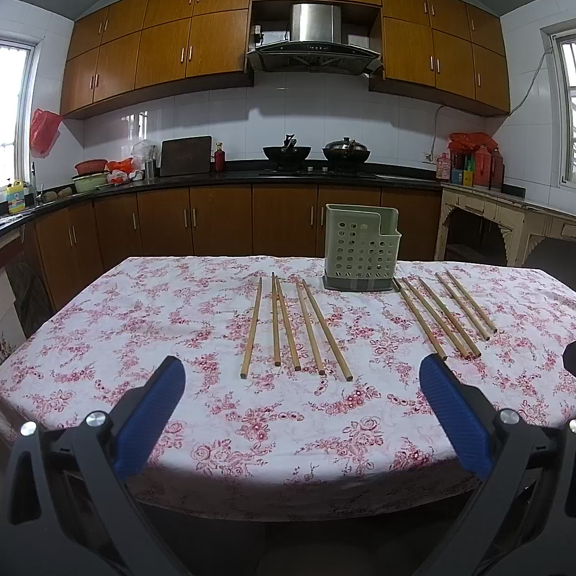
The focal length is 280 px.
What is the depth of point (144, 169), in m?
1.91
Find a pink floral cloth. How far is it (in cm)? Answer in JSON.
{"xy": [277, 444], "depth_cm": 21.9}
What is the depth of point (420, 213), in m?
1.66
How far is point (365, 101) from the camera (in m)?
1.87
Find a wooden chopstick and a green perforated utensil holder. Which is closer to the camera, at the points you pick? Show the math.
Wooden chopstick: pixel (329, 336), depth ≈ 37.4 cm
Green perforated utensil holder: pixel (362, 236), depth ≈ 47.1 cm
Depths: 37.4 < 47.1
Closer: wooden chopstick
